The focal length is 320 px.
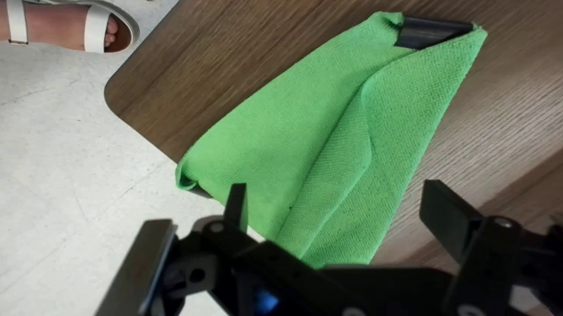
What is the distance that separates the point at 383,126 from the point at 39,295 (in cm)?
151.0

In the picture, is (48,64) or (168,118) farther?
(48,64)

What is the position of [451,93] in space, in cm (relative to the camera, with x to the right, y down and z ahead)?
(12.1, -4.7, 23.1)

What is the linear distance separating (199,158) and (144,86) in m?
0.064

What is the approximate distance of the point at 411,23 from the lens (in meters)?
0.211

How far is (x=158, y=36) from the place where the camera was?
0.711ft

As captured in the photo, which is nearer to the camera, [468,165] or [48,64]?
[468,165]

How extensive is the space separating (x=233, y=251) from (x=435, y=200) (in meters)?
0.097

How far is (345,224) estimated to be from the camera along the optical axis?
0.261m

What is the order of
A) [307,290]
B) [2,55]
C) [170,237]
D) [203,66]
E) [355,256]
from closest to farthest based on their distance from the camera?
[307,290] → [170,237] → [203,66] → [355,256] → [2,55]

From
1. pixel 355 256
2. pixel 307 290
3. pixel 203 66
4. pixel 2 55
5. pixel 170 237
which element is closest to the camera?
pixel 307 290

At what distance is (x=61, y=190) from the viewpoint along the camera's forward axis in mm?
1045

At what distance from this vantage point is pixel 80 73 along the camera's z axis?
0.893 metres

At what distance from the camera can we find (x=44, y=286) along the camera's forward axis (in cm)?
121.6

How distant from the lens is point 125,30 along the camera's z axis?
654 mm

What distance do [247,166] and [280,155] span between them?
1.07 inches

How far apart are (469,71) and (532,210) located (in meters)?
0.154

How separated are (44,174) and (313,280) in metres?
1.205

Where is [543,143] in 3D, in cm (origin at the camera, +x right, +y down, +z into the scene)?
(21.6, -1.3, 26.8)

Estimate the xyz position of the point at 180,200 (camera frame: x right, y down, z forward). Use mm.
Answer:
(-350, 142, 1103)

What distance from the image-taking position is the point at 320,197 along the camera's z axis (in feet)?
0.827

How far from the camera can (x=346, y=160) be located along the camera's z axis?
244 millimetres

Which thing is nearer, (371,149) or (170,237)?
(170,237)
